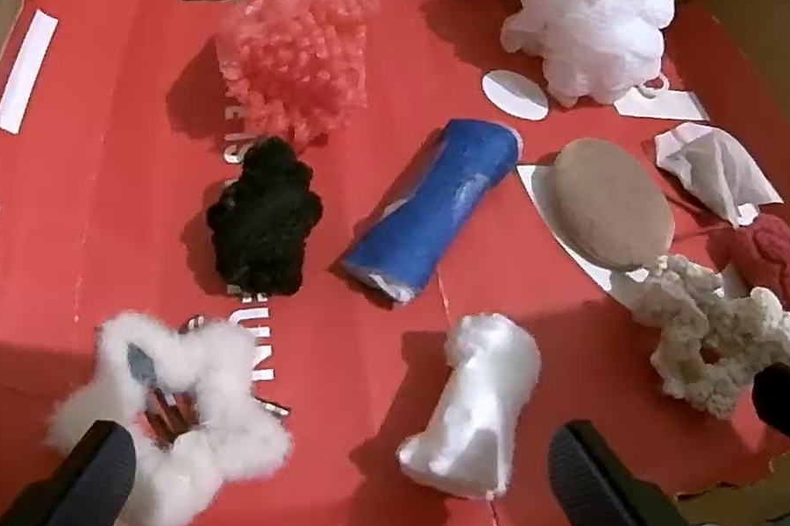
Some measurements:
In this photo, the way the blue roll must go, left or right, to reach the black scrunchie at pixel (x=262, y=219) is left.
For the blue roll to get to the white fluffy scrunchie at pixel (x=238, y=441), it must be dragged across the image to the left.
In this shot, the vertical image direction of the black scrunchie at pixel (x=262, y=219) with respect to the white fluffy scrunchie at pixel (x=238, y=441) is up.
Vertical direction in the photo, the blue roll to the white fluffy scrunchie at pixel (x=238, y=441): down.
